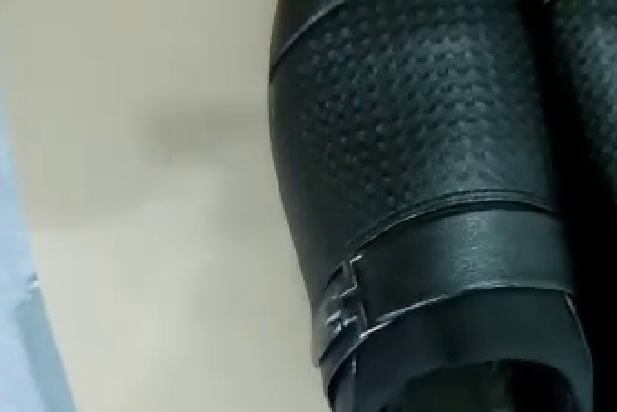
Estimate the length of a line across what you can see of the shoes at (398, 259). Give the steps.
Physical size ≈ 8.1 cm
Edge pixels: (303, 277), (565, 228)
Size in the image = √((565 − 303)² + (277 − 228)²) = 267 px
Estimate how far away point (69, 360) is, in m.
0.263
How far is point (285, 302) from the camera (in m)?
0.262
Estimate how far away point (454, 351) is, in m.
0.163
